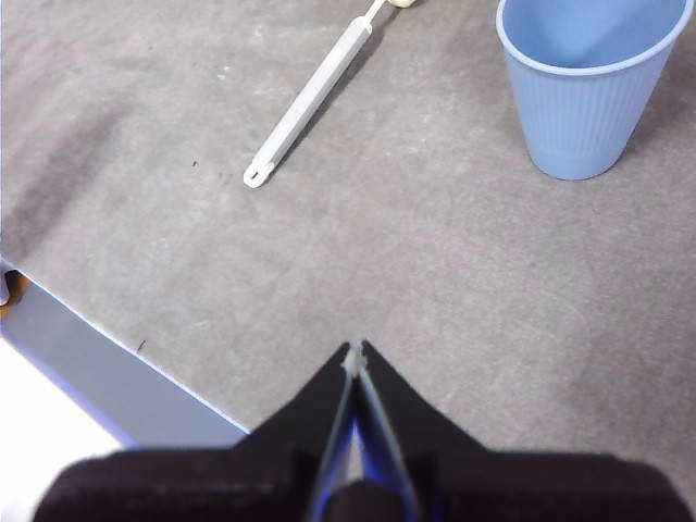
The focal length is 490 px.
What depth would a depth sensor at the camera report for point <390, 44>? (in cm) Format: JSON Answer: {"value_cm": 40.6}
Could you estimate how far point <550, 87> is from the camera? (in cm) Format: JSON Answer: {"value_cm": 22.4}
From this vantage point, how far off is point <488, 39>? (in cm) Format: JSON Answer: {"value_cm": 37.4}
